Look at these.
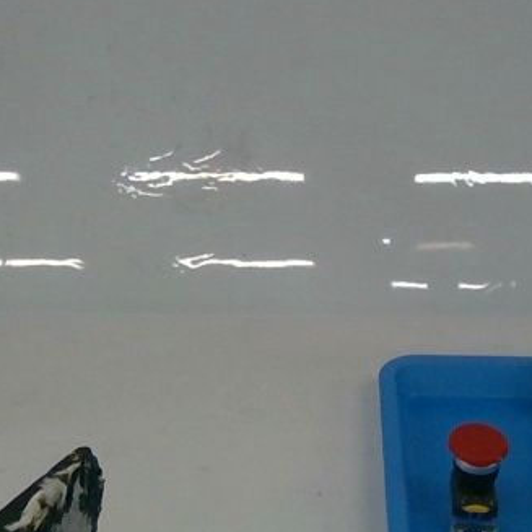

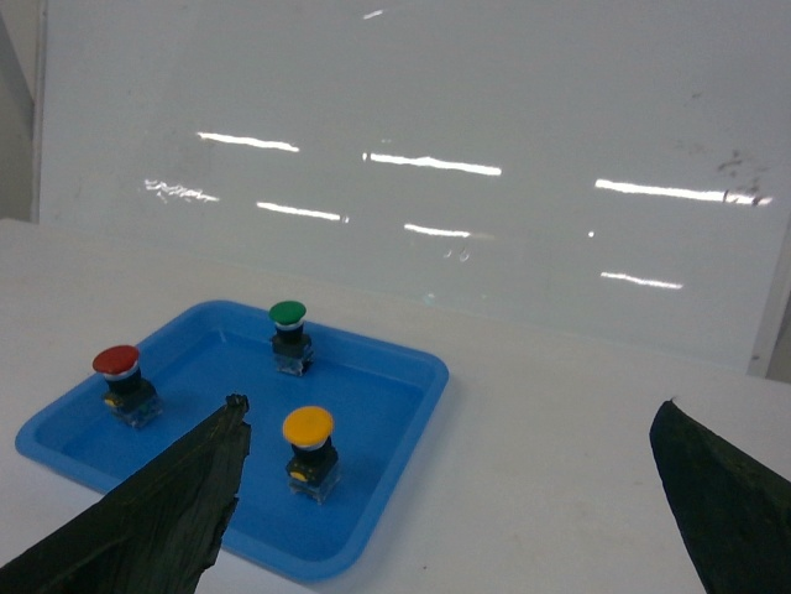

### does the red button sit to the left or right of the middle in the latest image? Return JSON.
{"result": "left"}

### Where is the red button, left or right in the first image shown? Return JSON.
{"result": "right"}

